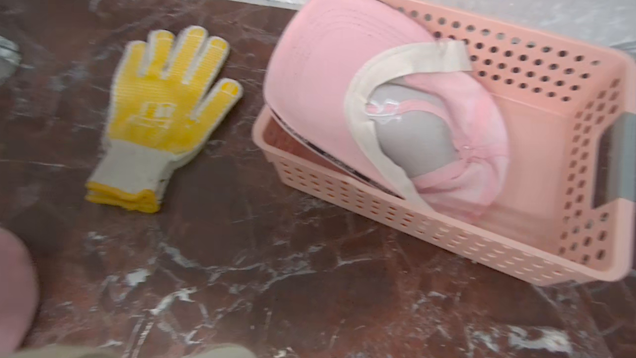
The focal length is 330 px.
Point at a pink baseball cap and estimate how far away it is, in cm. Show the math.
Pixel: (352, 45)
Edge pixels: (277, 44), (508, 158)
Apparent span = sqrt((508 - 277)^2 + (158 - 44)^2) = 258 px
Actual span ≈ 24.8 cm
Depth = focal length * actual span / apparent span = 330 * 24.8 / 258 = 31.7 cm
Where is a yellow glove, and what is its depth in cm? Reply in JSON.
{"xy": [160, 122], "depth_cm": 37.9}
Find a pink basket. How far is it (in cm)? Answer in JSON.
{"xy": [553, 233], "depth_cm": 31.6}
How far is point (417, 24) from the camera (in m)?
0.327
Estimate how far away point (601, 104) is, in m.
0.317
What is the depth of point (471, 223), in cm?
32.5
